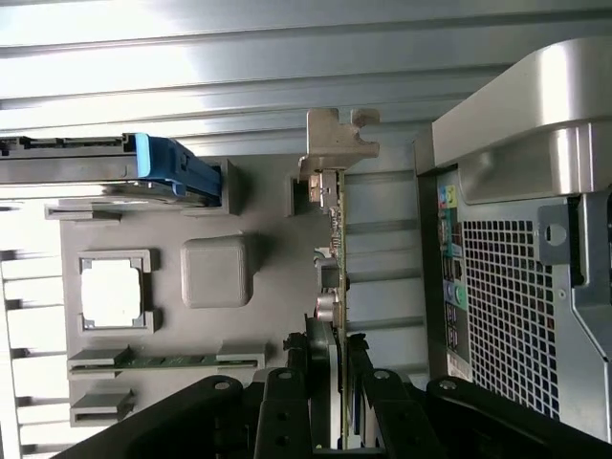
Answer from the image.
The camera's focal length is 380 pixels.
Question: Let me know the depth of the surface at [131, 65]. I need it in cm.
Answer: 29.9 cm

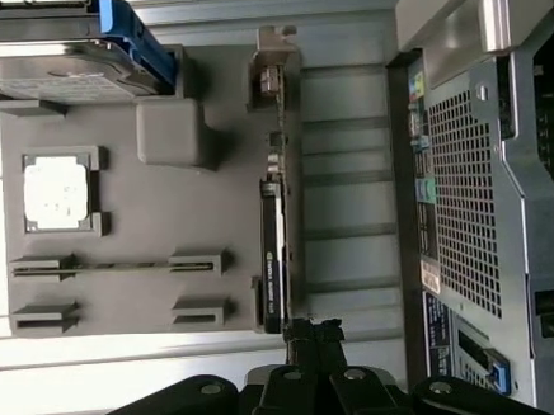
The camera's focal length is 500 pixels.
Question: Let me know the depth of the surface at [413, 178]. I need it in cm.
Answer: 35.2 cm

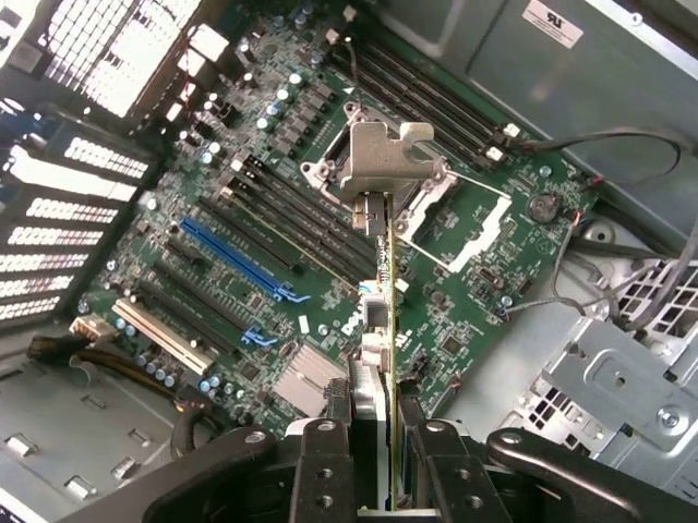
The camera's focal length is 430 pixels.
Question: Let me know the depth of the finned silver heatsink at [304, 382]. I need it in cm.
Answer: 32.6 cm

